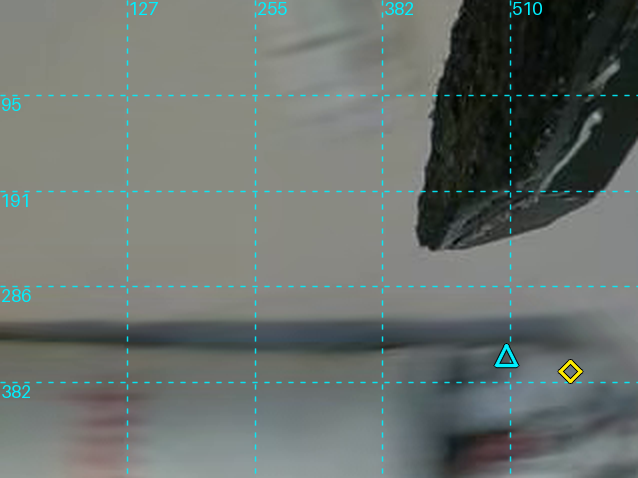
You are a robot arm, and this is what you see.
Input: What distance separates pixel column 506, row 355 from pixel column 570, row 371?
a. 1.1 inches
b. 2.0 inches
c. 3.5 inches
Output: a
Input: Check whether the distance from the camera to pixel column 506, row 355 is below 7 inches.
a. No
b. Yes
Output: a
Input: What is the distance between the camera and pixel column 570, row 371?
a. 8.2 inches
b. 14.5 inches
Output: b
